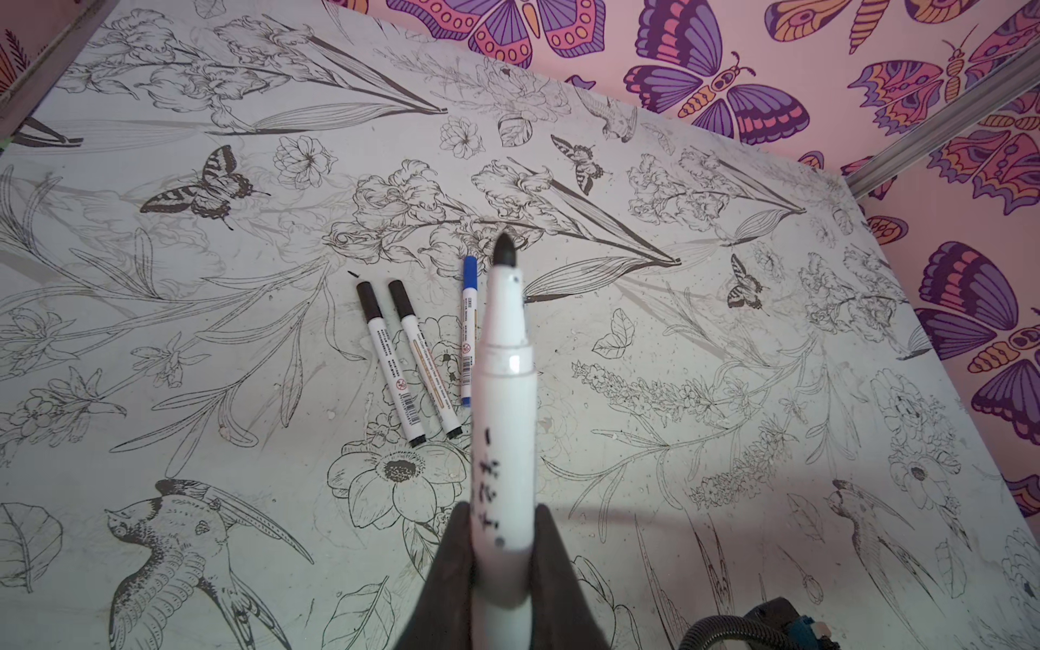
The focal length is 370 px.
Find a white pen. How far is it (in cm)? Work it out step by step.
Location: (504, 373)
Edge pixels: (472, 441), (535, 442)
Apparent span = √((535 - 472)² + (442 - 441)²) = 63 px
Actual span ≈ 1.2 cm
Depth = focal length × actual span / apparent span = 370 × 1.2 / 63 = 7.0 cm
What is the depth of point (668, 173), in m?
0.54
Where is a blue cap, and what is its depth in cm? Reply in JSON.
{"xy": [471, 260], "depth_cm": 35.7}
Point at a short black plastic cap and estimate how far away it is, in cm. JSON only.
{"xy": [370, 305], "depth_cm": 30.9}
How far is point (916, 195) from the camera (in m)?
0.65
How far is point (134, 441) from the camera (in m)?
0.24
